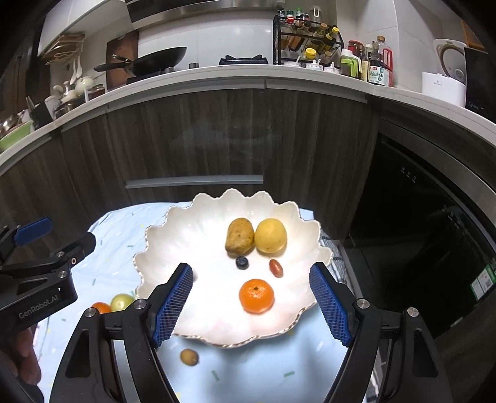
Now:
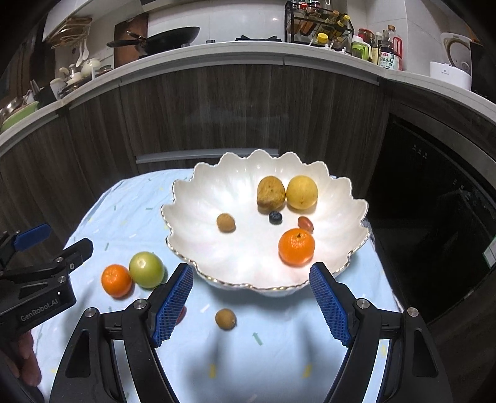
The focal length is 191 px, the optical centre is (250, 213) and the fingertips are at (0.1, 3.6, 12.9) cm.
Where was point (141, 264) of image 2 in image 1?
[119, 306]
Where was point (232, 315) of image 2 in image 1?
[194, 355]
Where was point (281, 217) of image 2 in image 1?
[247, 262]
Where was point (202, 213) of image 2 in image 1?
[173, 257]
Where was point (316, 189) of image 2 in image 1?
[284, 233]
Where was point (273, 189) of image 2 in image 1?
[240, 234]
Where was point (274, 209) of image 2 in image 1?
[241, 254]
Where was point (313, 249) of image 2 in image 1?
[271, 299]
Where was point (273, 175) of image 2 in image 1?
[244, 217]
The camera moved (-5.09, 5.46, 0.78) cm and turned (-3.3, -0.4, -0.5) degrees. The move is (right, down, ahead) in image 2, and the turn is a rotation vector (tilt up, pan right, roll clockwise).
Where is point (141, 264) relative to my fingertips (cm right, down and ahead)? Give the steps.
Match in image 1: (119, 306)
Lens distortion: too large to triangulate
Estimated depth ≈ 19.7 cm
Right of the camera ≈ -13.2 cm
Down from the camera ≈ 6.1 cm
Offset = (right, down, depth) - fingertips = (-13.2, 6.1, 19.7) - (0.1, 3.6, 12.9) = (-13.3, 2.5, 6.8) cm
Would the fingertips close on that exact spot? no
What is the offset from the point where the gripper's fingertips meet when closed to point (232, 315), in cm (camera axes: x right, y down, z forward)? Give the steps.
Match in image 1: (194, 355)
Lens distortion: too large to triangulate
Estimated depth ≈ 18.1 cm
Right of the camera ≈ -1.9 cm
Down from the camera ≈ 10.7 cm
Offset = (right, down, depth) - fingertips = (-1.9, 10.7, 18.1) - (0.1, 3.6, 12.9) = (-2.0, 7.1, 5.2) cm
Would the fingertips close on that exact spot? no
